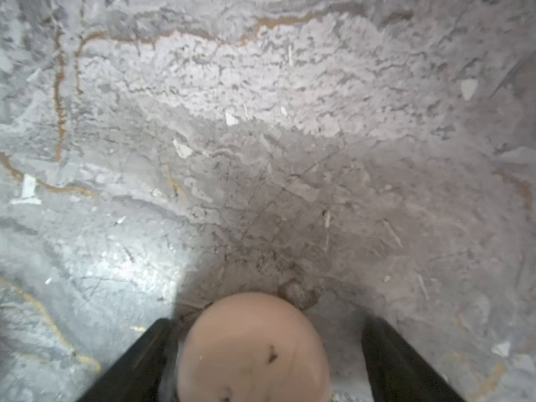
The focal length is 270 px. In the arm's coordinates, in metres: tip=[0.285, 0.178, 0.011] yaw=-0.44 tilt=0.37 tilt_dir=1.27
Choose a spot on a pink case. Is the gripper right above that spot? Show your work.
Pink case: at (252, 353)
Going straight down, the gripper lands at: (273, 331)
Gap right in the image ≈ -0.005 m
Gap up in the image ≈ 0.006 m (measured parallel to the ground, though from here the point appears below the landing spot)
Image right, in the arm's axes = (cos(yaw), sin(yaw)) = (cos(-0.44), sin(-0.44)) = (0.905, -0.426)
Image up, in the arm's axes = (-sin(yaw), cos(yaw)) = (0.426, 0.905)
Move = gap right · image right + gap up · image up = -0.005 · (0.905, -0.426) + 0.006 · (0.426, 0.905) = (-0.002, 0.008) m
Goal = tip + move = (0.285, 0.178) + (-0.002, 0.008) = (0.283, 0.186) m
Distance to move = √((-0.002)² + 0.008²) = 0.008 m
Lined up (within 0.02 m)? 0.008 < 0.02, so yes
